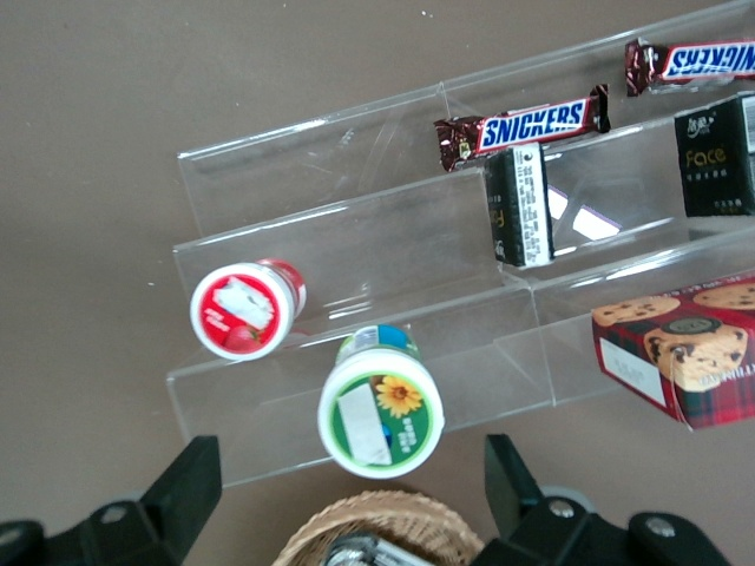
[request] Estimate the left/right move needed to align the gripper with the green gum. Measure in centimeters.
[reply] About 0.9 cm right.
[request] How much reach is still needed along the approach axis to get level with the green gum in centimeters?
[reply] About 4.0 cm, forward only.
